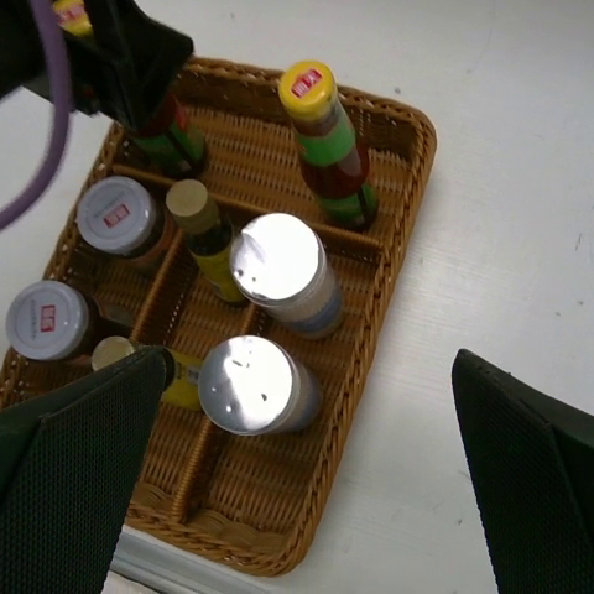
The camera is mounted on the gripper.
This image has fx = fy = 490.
Question: Can the hand, opened 90 mm, get around the lid @ (47, 321)? (yes/no)
Answer: yes

Question: What depth would a depth sensor at the camera report for the lid @ (47, 321)?
Answer: 370 mm

Question: Range to the sauce bottle @ (333, 160)?
Answer: 332 mm

